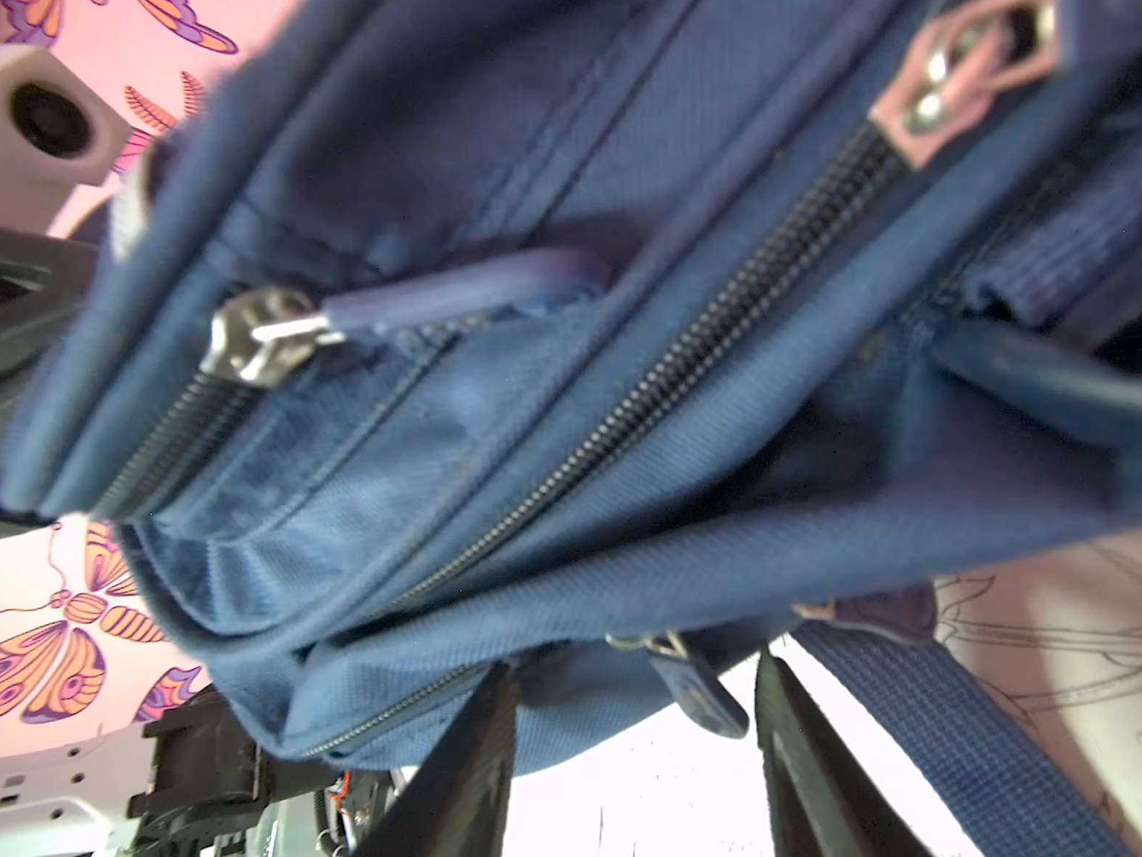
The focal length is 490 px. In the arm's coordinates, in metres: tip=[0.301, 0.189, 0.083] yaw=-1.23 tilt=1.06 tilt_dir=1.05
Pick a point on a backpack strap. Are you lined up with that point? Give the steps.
Backpack strap: at (1018, 806)
Going straight down, the gripper lands at: (672, 683)
Offset right in the image ≈ 0.042 m
Offset up in the image ≈ -0.022 m
Image right, in the arm's axes = (cos(yaw), sin(yaw)) = (cos(-1.23), sin(-1.23)) = (0.334, -0.942)
Image up, in the arm's axes = (-sin(yaw), cos(yaw)) = (0.942, 0.334)
Move = offset right * image right + offset up * image up = 0.042 * (0.334, -0.942) + (-0.022) * (0.942, 0.334) = (-0.007, -0.047) m
Goal = tip + move = (0.301, 0.189) + (-0.007, -0.047) = (0.294, 0.142) m
Distance to move = sqrt((-0.007)^2 + (-0.047)^2) = 0.048 m
Lined up (within 0.02 m)? 0.048 >= 0.02, so no
